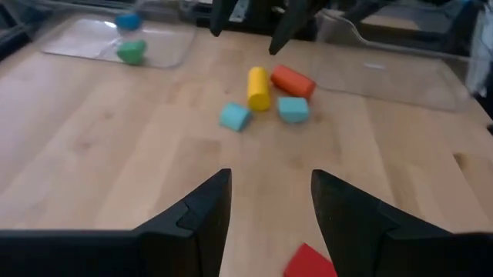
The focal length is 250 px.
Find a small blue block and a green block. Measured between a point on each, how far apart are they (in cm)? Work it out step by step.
Small blue block: pixel (235, 114), depth ≈ 30.1 cm
Green block: pixel (131, 51), depth ≈ 36.7 cm
Difference in the image plane ≈ 18.7 cm
Depth difference = 36.7 - 30.1 = 6.6 cm
Distance = sqrt(difference in the image plane^2 + depth difference^2) = sqrt(18.7^2 + 6.6^2) = 19.8 cm
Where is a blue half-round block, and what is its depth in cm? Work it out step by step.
Pixel: (127, 20)
Edges: (115, 21), (141, 21)
Apparent span = 141 - 115 = 26 px
Actual span ≈ 4.5 cm
Distance from the camera = focal length * actual span / apparent span = 250 * 4.5 / 26 = 43.3 cm
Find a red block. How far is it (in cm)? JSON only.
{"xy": [309, 265], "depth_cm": 18.8}
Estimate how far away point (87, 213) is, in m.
0.22
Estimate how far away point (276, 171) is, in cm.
26.8
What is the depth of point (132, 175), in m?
0.25
